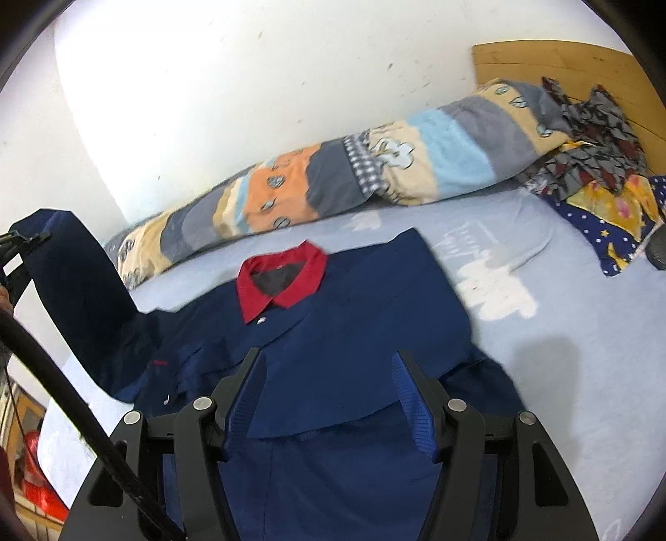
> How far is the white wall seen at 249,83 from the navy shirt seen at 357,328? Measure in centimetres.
About 106.7cm, straight-line.
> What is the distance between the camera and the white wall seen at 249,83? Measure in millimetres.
Looks like 773mm.
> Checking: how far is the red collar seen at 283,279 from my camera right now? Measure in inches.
About 17.2in from the camera.
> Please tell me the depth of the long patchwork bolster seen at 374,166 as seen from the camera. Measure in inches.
I'd estimate 19.1in.
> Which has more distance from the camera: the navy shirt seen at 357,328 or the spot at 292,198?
It would be the spot at 292,198.
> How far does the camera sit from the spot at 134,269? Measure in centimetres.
The camera is 67.9cm from the spot at 134,269.
